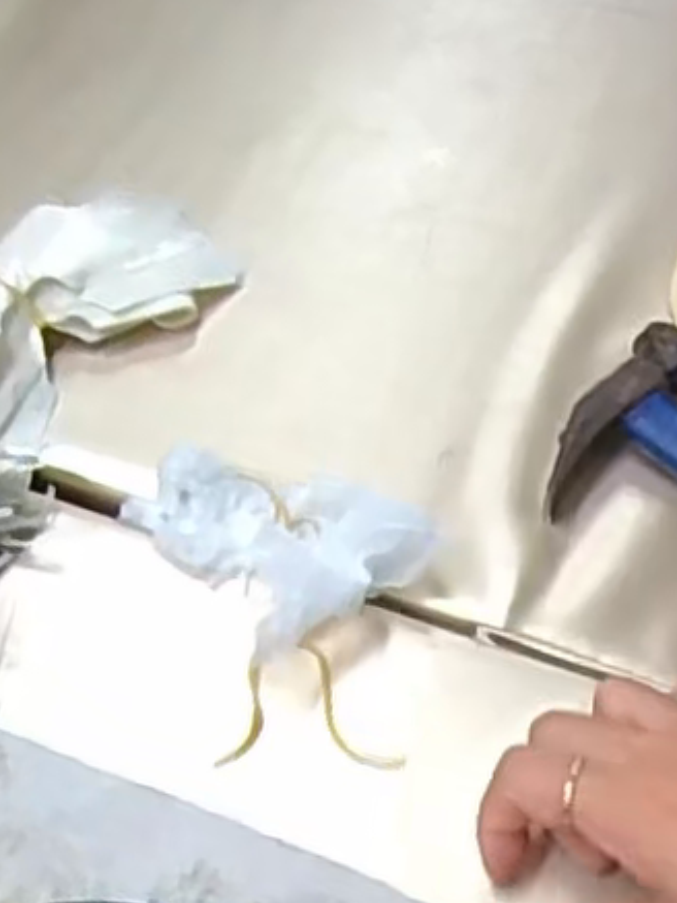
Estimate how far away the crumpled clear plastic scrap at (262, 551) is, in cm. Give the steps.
Edges: (170, 454), (351, 616)
Physical span ≈ 8.8 cm
Apparent span = √((351 - 170)² + (616 - 454)²) = 243 px
Focal length ≈ 1390 px
Distance from the camera = focal length · physical span / apparent span = 1390 · 8.8 / 243 = 50.3 cm
